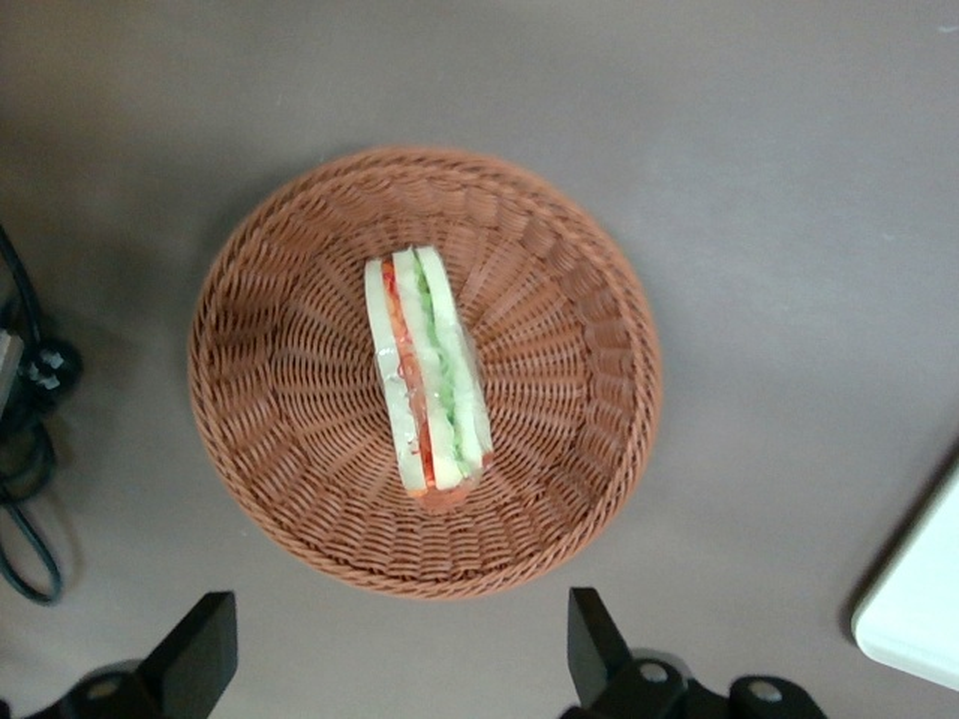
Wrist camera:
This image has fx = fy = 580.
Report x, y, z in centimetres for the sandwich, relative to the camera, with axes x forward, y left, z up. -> 31.9, 3.2, 0.8
